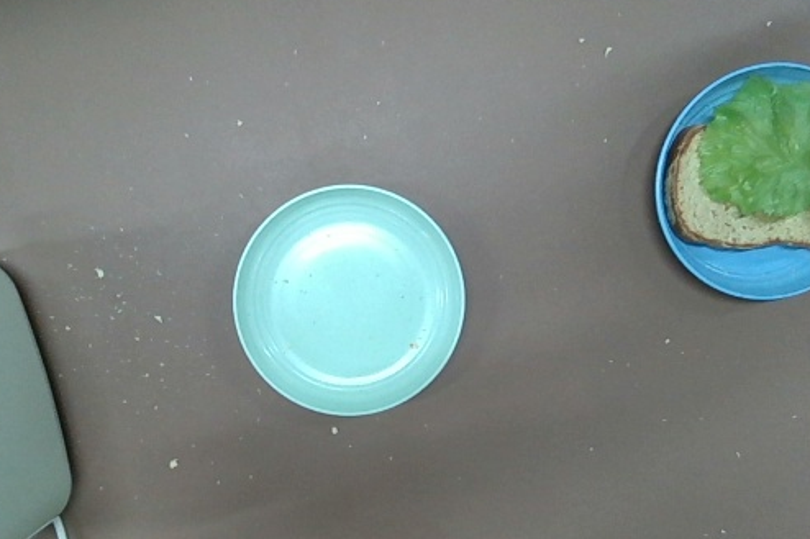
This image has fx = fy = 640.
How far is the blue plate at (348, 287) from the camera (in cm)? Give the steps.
True size ≈ 19.8 cm
Edges: (233, 300), (464, 300)
Size in the image = 464 − 233 = 231 px
Distance from the camera = focal length × true size / size in the image = 640 × 19.8 / 231 = 54.9 cm
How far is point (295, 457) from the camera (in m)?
0.578
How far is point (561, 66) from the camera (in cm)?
54.4
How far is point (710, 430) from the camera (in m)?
0.579
